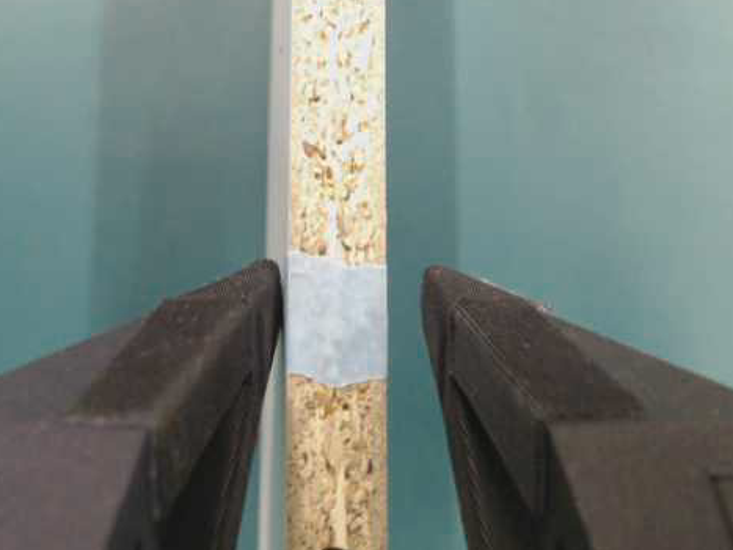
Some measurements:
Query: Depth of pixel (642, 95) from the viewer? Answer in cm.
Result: 20.9 cm
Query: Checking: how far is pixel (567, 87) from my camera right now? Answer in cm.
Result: 20.8 cm
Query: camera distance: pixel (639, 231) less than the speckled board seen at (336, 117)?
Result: nope
